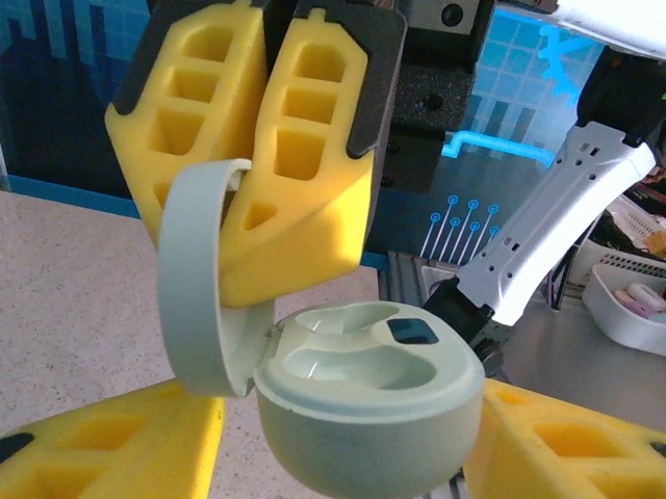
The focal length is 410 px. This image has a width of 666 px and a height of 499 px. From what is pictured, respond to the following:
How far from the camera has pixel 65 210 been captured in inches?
25.68

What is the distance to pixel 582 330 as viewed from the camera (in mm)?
673

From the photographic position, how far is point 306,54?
87mm

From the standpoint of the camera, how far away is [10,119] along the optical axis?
0.675 m

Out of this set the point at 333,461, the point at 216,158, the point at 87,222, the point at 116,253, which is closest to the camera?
the point at 333,461

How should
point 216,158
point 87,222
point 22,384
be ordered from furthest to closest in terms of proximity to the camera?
point 87,222 → point 22,384 → point 216,158

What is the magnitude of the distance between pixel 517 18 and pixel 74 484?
0.677m

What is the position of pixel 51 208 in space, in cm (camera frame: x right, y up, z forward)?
(-45.7, 6.6, 65.0)

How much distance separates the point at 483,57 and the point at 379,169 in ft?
1.960

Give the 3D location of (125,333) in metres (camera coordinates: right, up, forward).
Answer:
(-0.242, -0.098, 0.469)

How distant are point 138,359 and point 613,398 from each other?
24.15 inches

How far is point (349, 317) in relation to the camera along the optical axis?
88mm

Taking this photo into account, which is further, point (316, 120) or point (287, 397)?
point (316, 120)

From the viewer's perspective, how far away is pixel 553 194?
1.186 feet

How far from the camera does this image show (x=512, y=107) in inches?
24.24

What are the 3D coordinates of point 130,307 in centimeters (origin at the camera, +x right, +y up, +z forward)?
(-25.4, -7.3, 50.5)

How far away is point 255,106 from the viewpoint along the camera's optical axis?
9.5cm

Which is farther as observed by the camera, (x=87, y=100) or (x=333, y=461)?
(x=87, y=100)

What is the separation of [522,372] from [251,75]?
23.11 inches

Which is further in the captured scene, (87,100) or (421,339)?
(87,100)

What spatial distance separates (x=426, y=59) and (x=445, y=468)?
0.344 feet

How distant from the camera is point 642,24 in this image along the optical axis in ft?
0.856

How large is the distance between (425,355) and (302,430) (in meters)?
0.025
